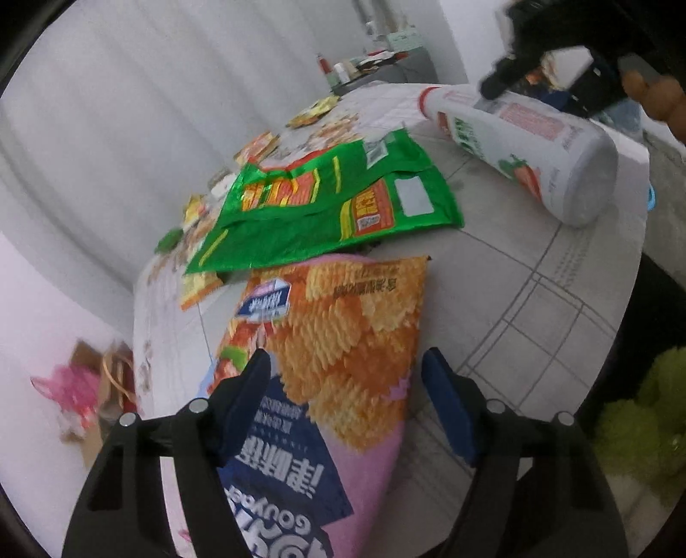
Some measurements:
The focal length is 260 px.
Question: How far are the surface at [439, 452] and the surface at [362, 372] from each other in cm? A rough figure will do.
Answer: 5

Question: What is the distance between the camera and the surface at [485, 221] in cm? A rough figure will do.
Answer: 15

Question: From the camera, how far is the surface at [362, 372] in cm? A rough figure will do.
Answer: 12

